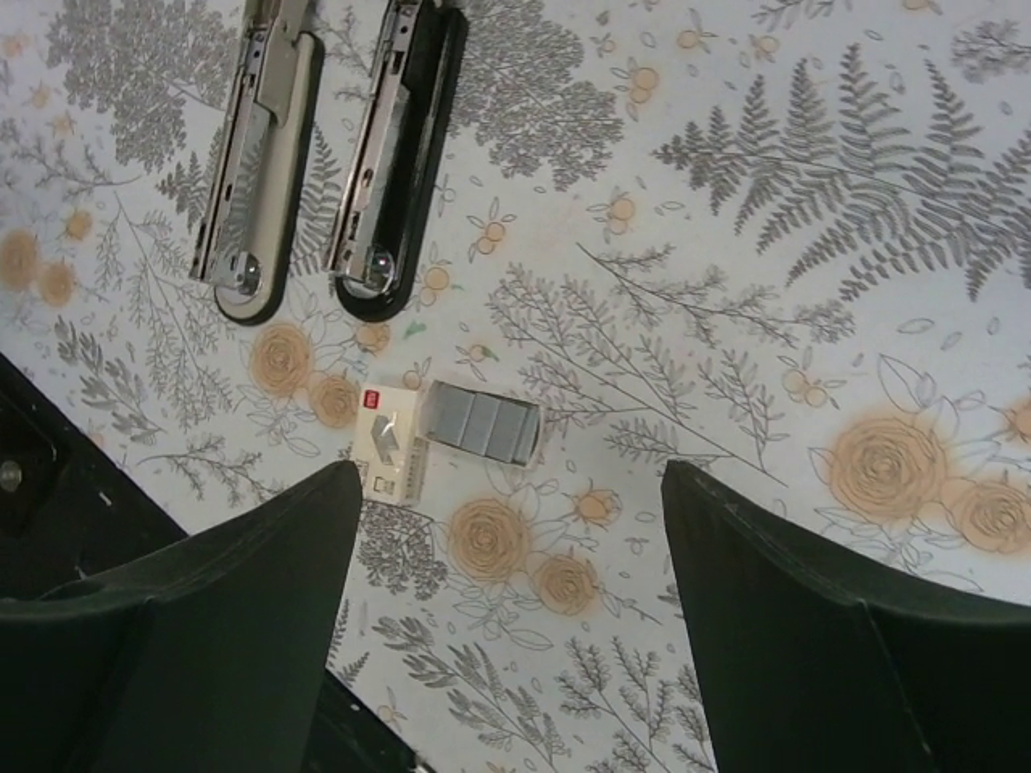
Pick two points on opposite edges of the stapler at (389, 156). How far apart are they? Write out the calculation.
Physical size ≈ 3.9 cm
Edge pixels: (357, 150), (437, 167)
Size in pixels = √((437 − 357)² + (167 − 150)²) = 82 px
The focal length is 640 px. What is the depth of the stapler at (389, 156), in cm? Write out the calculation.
Distance = focal length × physical size ÷ size in pixels = 640 × 3.9 ÷ 82 = 30.4 cm
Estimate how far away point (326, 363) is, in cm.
32.8
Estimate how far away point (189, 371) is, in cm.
35.6
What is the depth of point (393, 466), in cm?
29.5
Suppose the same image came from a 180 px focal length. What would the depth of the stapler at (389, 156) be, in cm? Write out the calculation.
Distance = focal length × physical size ÷ size in pixels = 180 × 3.9 ÷ 82 = 8.6 cm
